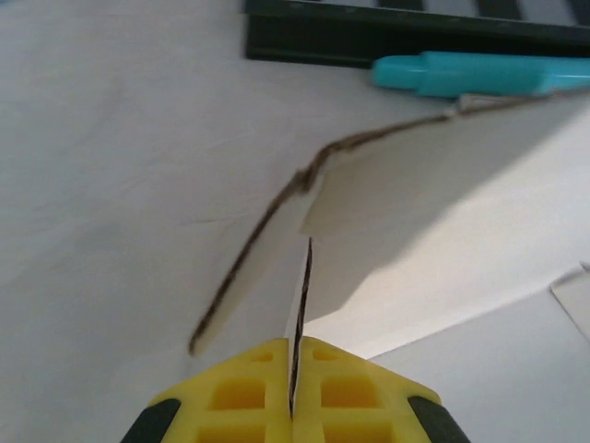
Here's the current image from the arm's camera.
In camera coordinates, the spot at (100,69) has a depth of 27 centimeters.
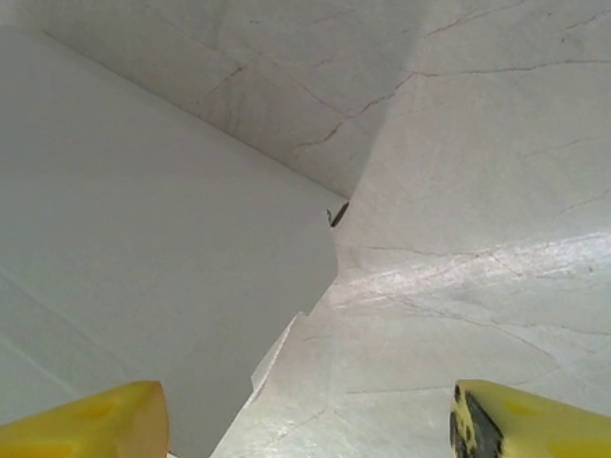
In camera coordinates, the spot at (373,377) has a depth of 30 centimeters.
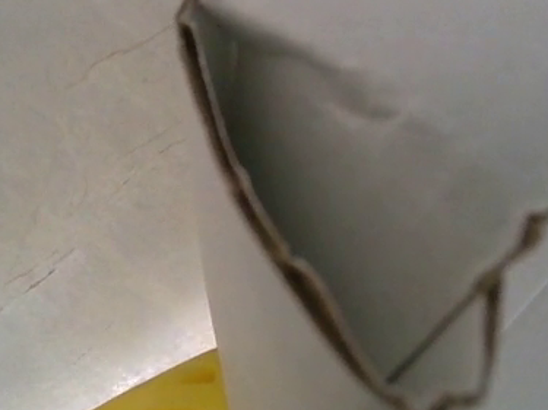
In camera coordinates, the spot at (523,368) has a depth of 21 centimeters.
